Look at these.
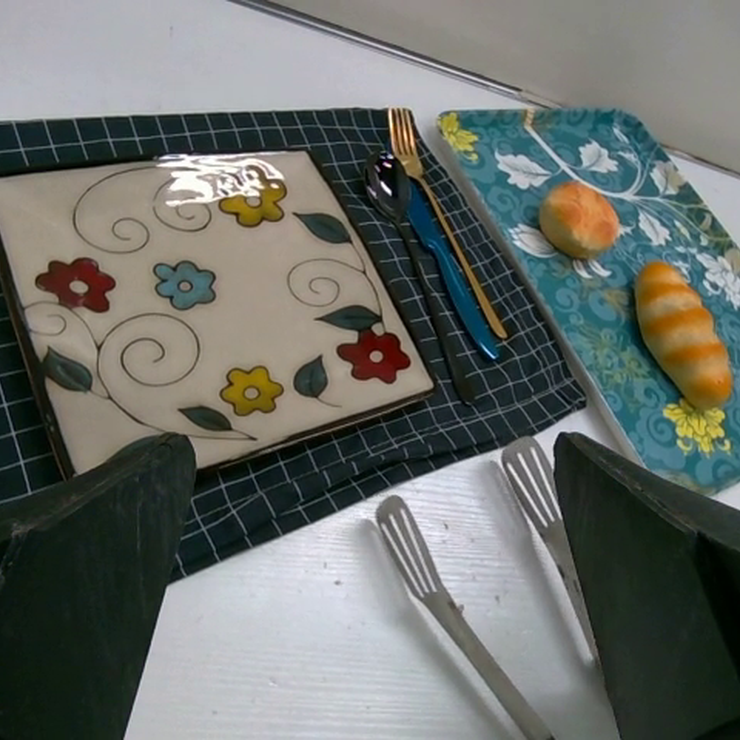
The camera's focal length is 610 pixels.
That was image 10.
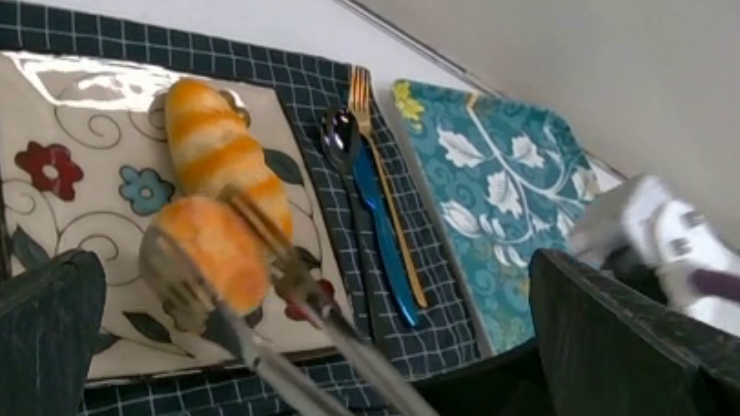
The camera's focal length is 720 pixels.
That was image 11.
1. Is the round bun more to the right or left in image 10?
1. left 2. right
2
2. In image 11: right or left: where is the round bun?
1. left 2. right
1
